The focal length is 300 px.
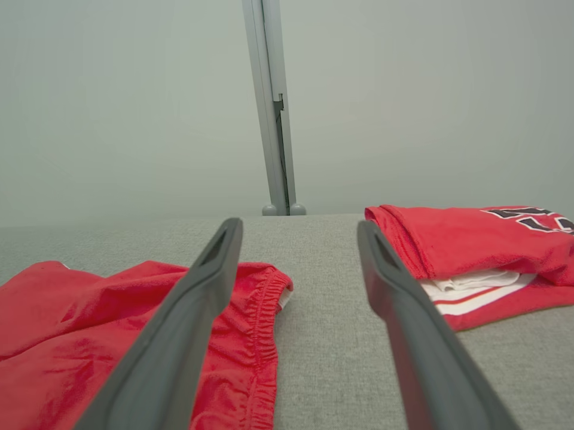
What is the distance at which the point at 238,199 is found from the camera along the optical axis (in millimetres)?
738

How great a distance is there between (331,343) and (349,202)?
51.2 centimetres

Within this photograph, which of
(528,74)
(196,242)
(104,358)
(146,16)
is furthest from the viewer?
(146,16)

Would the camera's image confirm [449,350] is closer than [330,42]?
Yes

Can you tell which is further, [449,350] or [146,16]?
[146,16]

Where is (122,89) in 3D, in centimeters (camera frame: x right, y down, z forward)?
(-35.8, -27.6, 65.0)

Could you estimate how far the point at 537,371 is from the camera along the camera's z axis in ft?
0.604

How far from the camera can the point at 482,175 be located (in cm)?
62.2

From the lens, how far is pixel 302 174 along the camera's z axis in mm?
684

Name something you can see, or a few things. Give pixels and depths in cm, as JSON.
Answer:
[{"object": "garment", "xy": [72, 323], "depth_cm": 21.5}, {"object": "jersey", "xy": [495, 257], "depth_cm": 23.7}]

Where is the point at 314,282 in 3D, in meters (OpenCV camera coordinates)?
(0.027, 0.064, 0.281)

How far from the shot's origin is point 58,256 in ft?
1.246

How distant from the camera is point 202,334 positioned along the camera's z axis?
73mm

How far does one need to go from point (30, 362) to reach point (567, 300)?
0.398 m

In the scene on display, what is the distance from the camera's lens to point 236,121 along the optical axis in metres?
0.646

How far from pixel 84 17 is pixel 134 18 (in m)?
0.111

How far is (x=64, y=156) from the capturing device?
75.7 cm

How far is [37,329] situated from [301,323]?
211 millimetres
